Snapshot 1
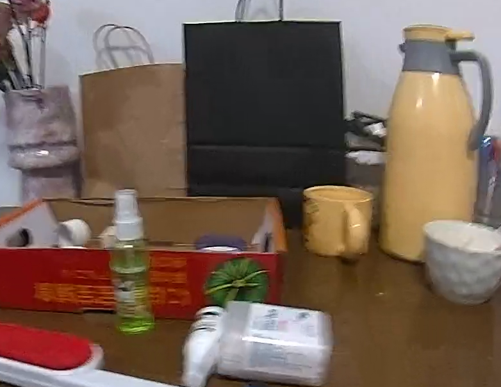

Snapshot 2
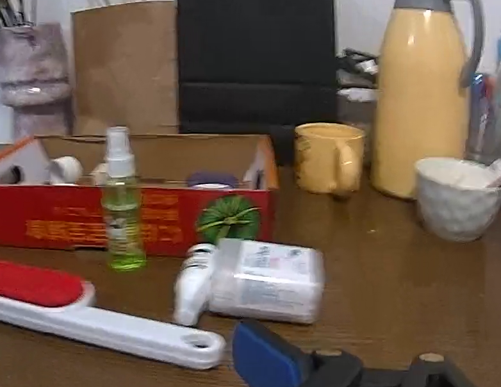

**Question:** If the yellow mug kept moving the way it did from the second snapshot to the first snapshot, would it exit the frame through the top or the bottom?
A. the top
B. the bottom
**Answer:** B

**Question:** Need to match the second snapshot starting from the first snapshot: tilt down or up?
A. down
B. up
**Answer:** A

